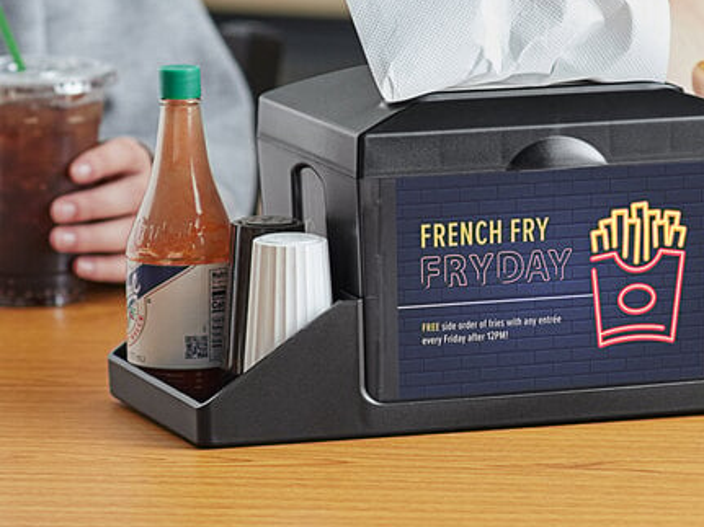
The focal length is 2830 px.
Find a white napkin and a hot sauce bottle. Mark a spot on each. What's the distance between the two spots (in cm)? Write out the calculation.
White napkin: pixel (513, 15), depth ≈ 146.3 cm
Hot sauce bottle: pixel (178, 252), depth ≈ 146.1 cm
Difference in the image plane ≈ 21.2 cm
Depth difference = 146.3 - 146.1 = 0.2 cm
Straight-line distance = √(difference in the image plane² + depth difference²) = √(21.2² + 0.2²) = 21.2 cm
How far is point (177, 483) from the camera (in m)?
1.35
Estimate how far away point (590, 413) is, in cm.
144.5
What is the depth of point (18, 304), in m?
1.66
